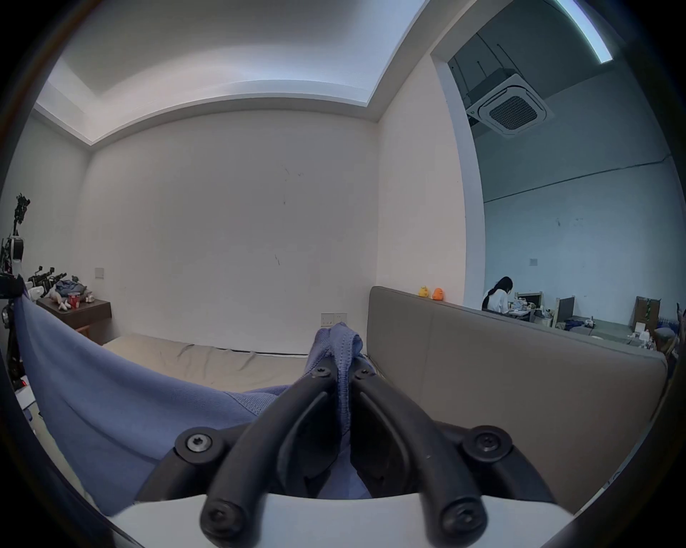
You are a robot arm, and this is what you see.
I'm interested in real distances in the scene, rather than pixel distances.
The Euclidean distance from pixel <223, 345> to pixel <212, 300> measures 0.32 m.
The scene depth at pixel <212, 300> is 1.19 m.
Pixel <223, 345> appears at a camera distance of 1.21 m.
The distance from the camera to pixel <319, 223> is 1.33 m.
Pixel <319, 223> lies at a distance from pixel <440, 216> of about 0.81 m.
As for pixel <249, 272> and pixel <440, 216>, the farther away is pixel <249, 272>.
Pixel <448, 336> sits 0.58 m from the camera.
